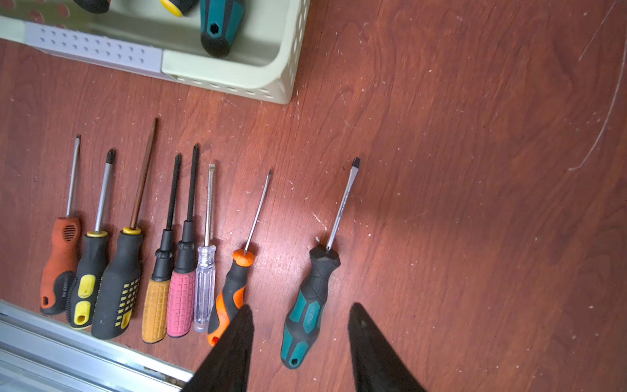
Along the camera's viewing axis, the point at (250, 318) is 9.3 centimeters out.
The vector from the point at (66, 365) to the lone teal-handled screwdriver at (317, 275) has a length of 28.2 centimeters.
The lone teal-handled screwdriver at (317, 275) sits 18.2 centimeters from the camera.
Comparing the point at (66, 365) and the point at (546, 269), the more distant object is the point at (66, 365).
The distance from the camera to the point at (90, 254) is 20.2 centimeters.
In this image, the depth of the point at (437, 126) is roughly 18.8 centimeters.
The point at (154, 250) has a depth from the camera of 21.3 centimeters.
